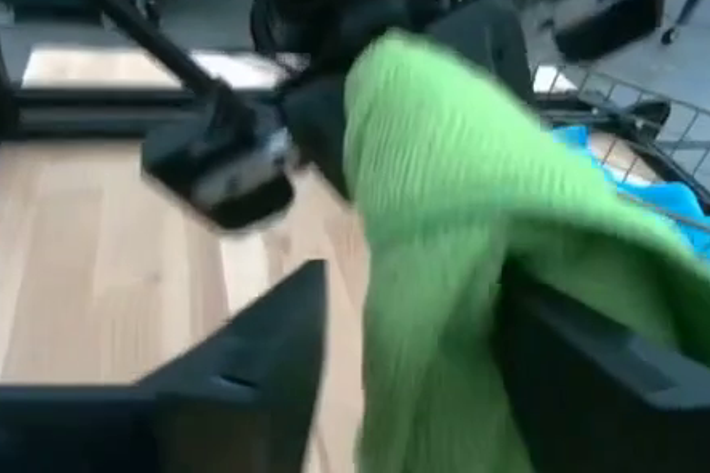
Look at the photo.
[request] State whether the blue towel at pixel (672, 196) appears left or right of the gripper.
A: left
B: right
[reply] B
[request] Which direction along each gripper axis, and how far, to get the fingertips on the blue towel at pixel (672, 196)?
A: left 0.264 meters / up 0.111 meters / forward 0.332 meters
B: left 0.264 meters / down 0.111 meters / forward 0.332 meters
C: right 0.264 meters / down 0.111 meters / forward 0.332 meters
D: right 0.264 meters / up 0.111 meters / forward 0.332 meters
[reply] C
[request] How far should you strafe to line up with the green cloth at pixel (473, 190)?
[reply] Right 0.008 meters
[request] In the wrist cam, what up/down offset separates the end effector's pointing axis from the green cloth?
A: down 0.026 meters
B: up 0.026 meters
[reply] B
